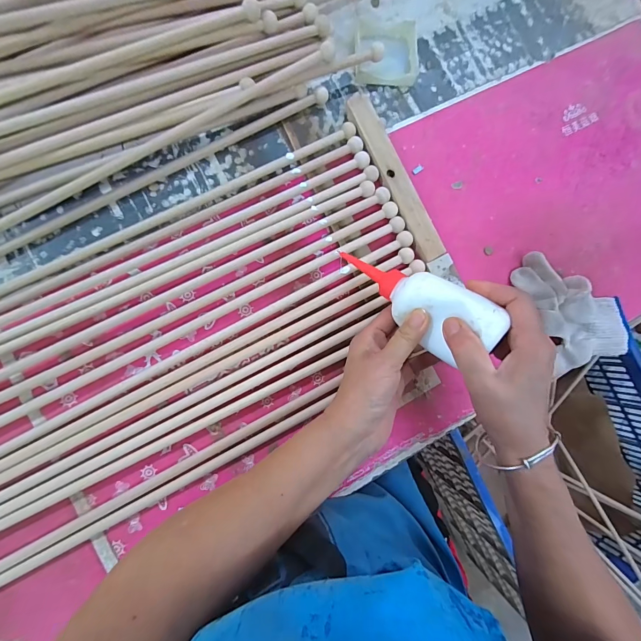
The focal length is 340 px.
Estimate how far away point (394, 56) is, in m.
0.404
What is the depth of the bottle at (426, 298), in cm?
32.3
